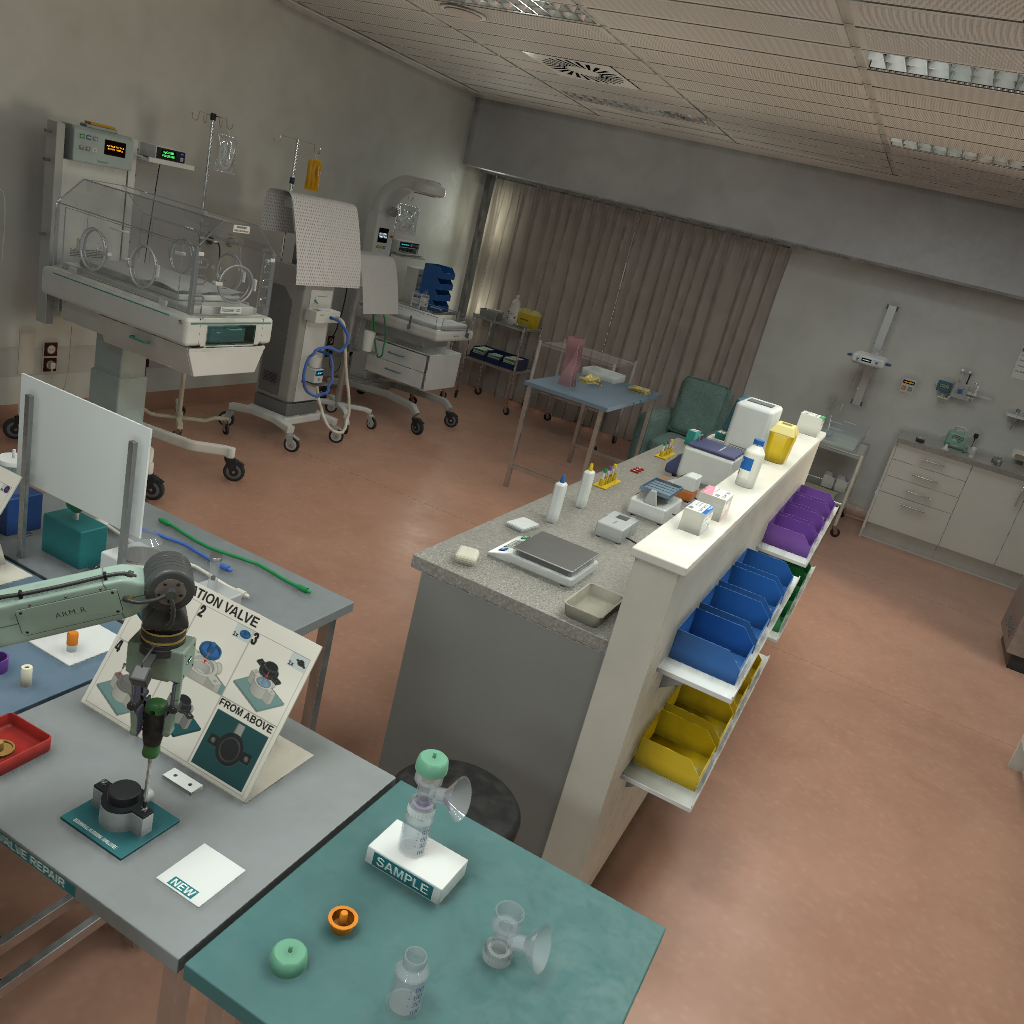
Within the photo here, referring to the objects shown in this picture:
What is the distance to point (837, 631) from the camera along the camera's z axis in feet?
17.05

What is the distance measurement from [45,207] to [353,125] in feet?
9.72

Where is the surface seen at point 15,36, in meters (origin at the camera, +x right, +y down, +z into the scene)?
(-2.538, -2.430, 4.378)

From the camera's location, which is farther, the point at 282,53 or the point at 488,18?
the point at 282,53

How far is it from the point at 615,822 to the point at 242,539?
2.58m

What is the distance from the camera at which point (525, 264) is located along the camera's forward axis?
340.85 inches

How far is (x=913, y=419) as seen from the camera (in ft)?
24.81

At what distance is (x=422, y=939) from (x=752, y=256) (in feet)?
24.30

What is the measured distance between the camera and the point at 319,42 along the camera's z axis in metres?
6.21

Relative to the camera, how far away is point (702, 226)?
8072 millimetres

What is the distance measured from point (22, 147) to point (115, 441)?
369.1 centimetres

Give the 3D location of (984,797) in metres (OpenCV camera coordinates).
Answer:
(2.075, 1.254, 3.762)

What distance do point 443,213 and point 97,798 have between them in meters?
7.79

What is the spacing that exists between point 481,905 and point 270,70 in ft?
19.77

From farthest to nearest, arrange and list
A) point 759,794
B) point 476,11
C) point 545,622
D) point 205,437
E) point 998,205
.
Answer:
point 998,205, point 205,437, point 476,11, point 759,794, point 545,622

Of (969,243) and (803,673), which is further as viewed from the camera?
(969,243)

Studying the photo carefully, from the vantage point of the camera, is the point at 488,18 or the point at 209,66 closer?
the point at 488,18

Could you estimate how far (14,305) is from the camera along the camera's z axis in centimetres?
487.9

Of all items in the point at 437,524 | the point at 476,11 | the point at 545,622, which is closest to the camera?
the point at 545,622

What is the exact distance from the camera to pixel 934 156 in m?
5.29

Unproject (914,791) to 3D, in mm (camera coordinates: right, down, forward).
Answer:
(1723, 1197, 3668)

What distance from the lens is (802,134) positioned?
18.714 ft

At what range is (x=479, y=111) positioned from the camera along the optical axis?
8.21 metres
